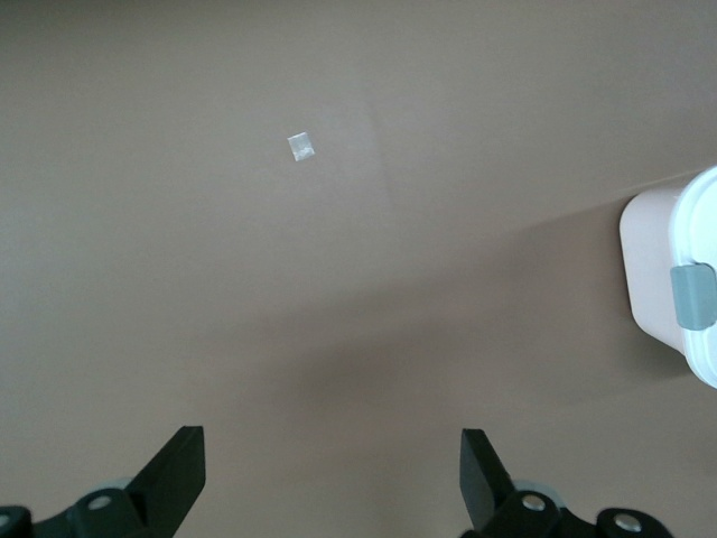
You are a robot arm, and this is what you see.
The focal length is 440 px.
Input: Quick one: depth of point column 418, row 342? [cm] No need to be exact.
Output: 57
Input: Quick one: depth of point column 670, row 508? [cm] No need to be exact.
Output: 62
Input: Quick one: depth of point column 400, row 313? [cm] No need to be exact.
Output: 56
